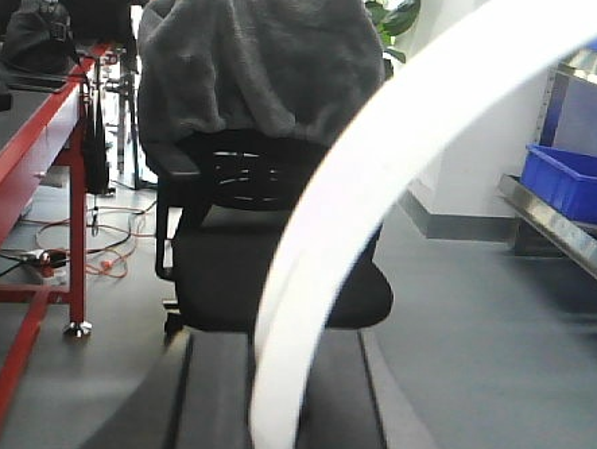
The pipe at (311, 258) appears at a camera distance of 8.5 cm.
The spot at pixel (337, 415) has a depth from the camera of 8.4 cm.
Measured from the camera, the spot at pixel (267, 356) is 8.8 cm away.
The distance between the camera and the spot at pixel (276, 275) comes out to 9.3 cm.
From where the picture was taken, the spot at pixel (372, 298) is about 151.2 cm away.
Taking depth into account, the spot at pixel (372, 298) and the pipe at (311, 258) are 144.5 cm apart.
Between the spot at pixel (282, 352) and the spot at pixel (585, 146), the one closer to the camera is the spot at pixel (282, 352).
